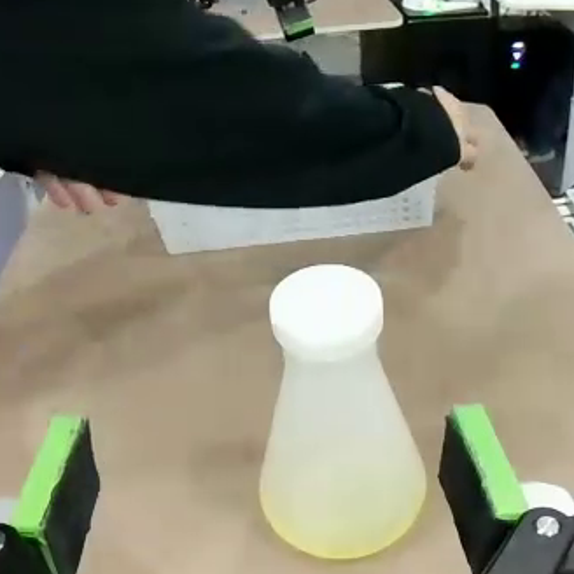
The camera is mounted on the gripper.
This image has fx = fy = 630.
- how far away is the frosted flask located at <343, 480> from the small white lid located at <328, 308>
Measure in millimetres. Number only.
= 100
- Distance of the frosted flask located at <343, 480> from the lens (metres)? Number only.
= 0.315
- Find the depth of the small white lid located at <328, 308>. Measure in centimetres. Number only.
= 28.3
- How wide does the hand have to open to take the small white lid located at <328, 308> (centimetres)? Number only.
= 5.0
